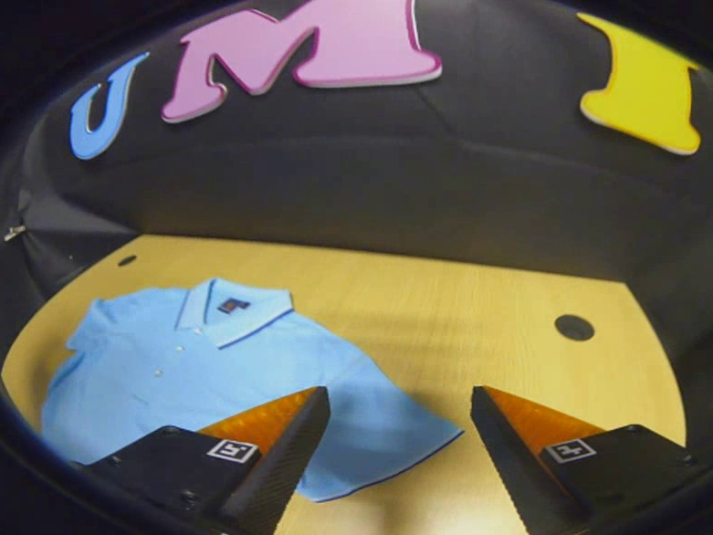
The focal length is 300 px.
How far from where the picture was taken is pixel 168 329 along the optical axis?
0.338 metres

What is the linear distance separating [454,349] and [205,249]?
0.535 meters

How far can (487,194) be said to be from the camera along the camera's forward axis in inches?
14.39

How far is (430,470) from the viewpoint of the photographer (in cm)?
17.9

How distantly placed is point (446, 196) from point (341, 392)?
317 millimetres

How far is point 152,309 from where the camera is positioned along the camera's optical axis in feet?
1.226

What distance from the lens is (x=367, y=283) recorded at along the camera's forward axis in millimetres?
437

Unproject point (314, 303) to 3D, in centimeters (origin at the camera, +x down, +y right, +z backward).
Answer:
(5.6, -5.9, -40.0)

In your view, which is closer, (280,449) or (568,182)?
(280,449)

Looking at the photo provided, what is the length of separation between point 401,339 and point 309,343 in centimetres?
10.7

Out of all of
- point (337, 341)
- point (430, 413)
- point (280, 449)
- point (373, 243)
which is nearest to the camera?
point (280, 449)

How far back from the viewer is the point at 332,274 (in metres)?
0.464

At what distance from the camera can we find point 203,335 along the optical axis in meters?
0.327

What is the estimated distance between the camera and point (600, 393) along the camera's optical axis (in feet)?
0.688

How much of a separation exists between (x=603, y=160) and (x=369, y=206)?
0.360 m

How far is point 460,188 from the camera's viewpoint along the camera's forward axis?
373 millimetres

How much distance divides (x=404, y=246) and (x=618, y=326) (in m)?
0.382

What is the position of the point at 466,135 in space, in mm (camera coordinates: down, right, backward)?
(-192, 131, -316)

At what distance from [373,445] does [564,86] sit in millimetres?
483

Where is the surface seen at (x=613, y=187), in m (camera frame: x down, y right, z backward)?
(-0.137, 0.357, -0.279)

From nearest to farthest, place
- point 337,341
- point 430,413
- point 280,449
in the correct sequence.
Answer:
point 280,449, point 430,413, point 337,341

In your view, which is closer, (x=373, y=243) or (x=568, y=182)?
(x=568, y=182)
